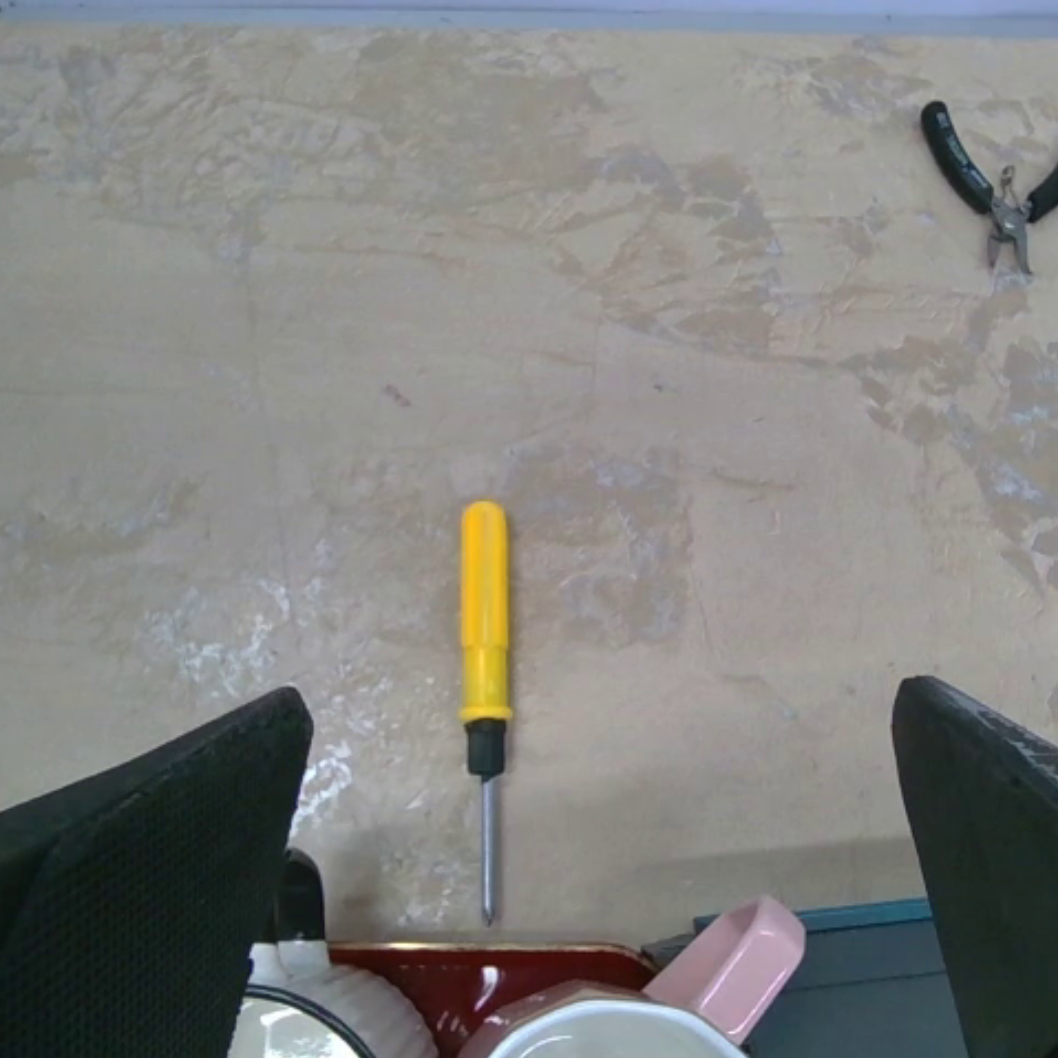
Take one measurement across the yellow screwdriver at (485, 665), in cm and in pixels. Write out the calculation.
Physical size: about 14.6 cm
Opposite edges: (485, 502), (485, 922)
Size in pixels = 922 - 502 = 420 px
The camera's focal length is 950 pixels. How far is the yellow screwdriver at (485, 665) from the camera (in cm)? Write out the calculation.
Distance from the camera = focal length * physical size / size in pixels = 950 * 14.6 / 420 = 33.0 cm
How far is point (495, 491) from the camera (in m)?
0.369
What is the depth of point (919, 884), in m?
0.340
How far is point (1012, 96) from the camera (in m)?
0.464
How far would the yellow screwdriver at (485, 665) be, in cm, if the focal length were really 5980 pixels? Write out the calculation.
Distance from the camera = focal length * physical size / size in pixels = 5980 * 14.6 / 420 = 207.9 cm
